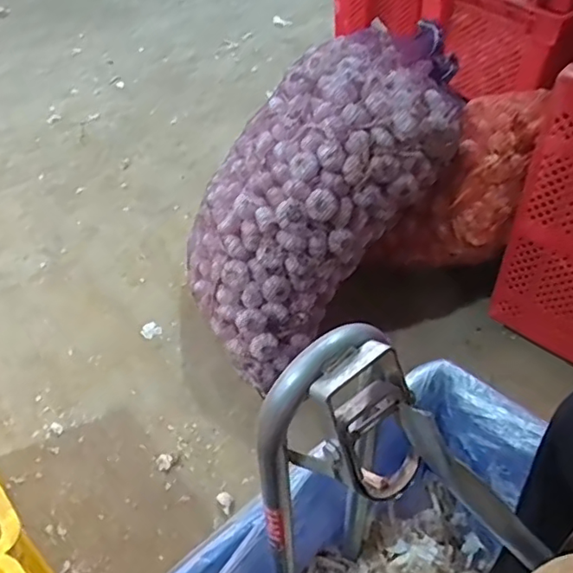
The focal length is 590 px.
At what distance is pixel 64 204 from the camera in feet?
5.497

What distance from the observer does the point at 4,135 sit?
2046mm

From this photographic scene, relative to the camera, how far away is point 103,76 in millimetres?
2263

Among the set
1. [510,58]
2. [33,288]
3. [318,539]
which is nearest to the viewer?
[318,539]

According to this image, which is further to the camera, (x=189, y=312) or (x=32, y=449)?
(x=189, y=312)

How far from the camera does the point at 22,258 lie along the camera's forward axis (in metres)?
1.520

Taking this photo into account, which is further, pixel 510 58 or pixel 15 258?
pixel 510 58

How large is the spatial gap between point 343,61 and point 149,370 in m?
0.727

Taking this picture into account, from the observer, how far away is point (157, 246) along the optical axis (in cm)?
157.0

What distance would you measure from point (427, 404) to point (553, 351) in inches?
22.86

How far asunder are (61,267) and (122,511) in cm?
70.5

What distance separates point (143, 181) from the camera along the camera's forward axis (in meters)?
1.853

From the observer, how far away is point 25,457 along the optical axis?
110.4 cm

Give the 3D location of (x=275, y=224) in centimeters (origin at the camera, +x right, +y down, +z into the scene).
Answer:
(-2.0, -11.2, 106.5)

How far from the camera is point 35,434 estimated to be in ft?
3.732

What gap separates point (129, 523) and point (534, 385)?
2.998ft

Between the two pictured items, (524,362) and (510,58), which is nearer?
(524,362)

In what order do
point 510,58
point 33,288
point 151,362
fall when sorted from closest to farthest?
point 151,362
point 33,288
point 510,58

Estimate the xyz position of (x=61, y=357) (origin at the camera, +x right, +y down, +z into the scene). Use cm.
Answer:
(-48.8, 15.3, 128.2)

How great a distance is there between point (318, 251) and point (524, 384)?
2.067 feet

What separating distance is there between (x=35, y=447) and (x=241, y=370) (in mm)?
415

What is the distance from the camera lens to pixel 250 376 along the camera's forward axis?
1.127 metres

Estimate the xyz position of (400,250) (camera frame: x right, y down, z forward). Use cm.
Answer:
(28.1, -8.9, 146.0)
